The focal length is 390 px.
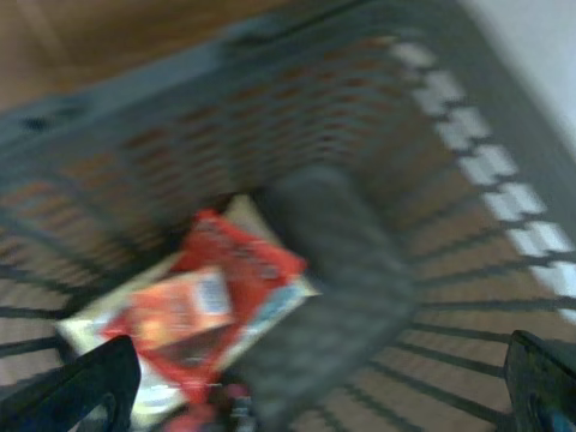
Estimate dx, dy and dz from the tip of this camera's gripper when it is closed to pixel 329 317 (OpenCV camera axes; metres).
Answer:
(0.041, 0.084, 0.354)

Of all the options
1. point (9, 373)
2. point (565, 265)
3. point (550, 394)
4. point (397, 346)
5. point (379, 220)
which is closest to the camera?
point (550, 394)

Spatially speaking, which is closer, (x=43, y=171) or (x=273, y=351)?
(x=43, y=171)

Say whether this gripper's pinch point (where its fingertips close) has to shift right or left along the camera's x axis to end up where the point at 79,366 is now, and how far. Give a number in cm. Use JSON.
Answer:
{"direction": "left", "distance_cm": 4.8}

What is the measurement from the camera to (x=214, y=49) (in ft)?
0.76

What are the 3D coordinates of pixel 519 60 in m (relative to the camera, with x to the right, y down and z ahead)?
(0.266, -0.179, 0.421)

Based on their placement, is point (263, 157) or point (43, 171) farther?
point (263, 157)

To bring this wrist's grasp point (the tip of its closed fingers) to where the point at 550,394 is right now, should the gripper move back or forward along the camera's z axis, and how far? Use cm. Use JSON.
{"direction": "back", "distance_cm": 2.3}

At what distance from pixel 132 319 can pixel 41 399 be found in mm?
307

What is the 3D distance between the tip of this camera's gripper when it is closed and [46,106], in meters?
0.20

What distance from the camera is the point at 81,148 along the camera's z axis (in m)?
0.23

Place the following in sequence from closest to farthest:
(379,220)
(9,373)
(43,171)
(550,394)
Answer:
(550,394), (43,171), (9,373), (379,220)

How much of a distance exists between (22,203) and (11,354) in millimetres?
165

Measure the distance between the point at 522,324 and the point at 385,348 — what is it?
162 millimetres

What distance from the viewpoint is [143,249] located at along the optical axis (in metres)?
0.42

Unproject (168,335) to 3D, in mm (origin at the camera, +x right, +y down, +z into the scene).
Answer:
(-100, 101, 340)

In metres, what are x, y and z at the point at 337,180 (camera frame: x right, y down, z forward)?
(0.063, -0.044, 0.484)

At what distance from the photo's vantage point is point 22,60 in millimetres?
395

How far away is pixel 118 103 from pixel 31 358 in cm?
26.6

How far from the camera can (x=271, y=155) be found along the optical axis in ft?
1.28

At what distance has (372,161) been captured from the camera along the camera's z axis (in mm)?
405

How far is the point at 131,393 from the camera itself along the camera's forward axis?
0.10m

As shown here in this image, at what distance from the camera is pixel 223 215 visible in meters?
0.45

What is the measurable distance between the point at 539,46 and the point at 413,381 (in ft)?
1.22

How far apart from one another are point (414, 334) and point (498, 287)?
11.4 cm

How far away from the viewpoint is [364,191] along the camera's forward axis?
449 mm
